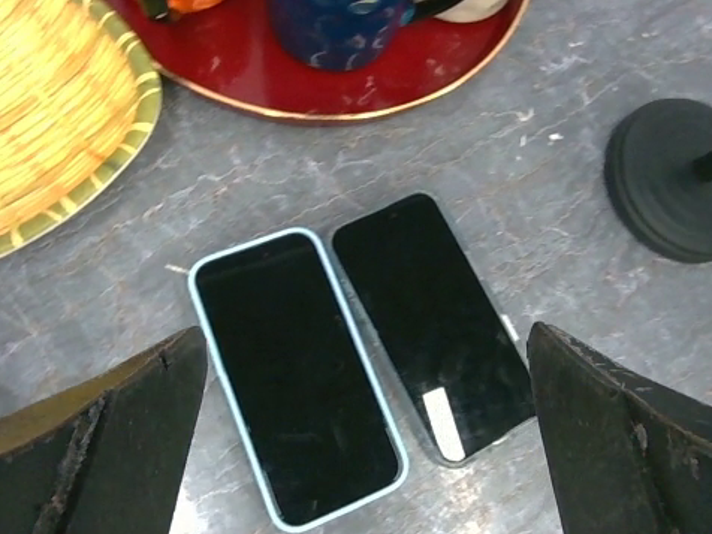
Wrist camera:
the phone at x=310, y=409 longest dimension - 15 cm
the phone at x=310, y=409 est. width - 7 cm
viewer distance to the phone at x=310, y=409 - 31 cm
